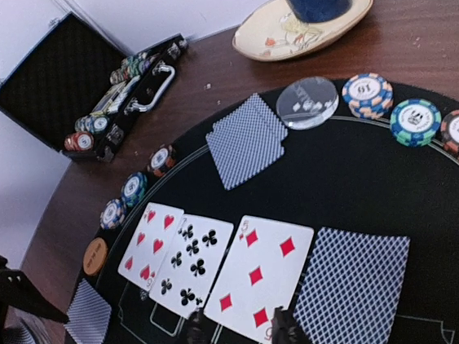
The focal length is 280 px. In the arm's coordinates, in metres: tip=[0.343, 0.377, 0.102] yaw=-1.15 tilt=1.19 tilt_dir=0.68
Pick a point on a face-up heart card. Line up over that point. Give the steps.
Face-up heart card: at (147, 248)
Going straight down, the gripper lands at: (312, 336)
Offset right in the picture ≈ -0.151 m
Offset up in the picture ≈ 0.094 m
Picture right, in the arm's axes = (cos(yaw), sin(yaw)) = (cos(-1.15), sin(-1.15)) = (0.408, -0.913)
Picture up, in the arm's axes = (-sin(yaw), cos(yaw)) = (0.913, 0.408)
Move = offset right × picture right + offset up × picture up = -0.151 × (0.408, -0.913) + 0.094 × (0.913, 0.408) = (0.024, 0.176) m
New position = tip + move = (0.343, 0.377) + (0.024, 0.176) = (0.367, 0.553) m
Length of the move = √(0.024² + 0.176²) = 0.178 m
Lined up before the move (within 0.02 m)? 0.178 ≥ 0.02, so no
